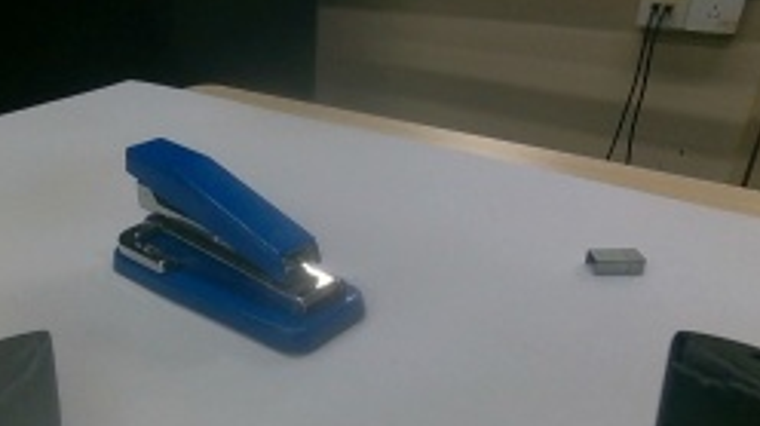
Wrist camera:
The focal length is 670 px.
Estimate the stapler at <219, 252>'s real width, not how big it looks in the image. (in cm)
around 5.7 centimeters
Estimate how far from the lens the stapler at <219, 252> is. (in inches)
around 12.0 inches
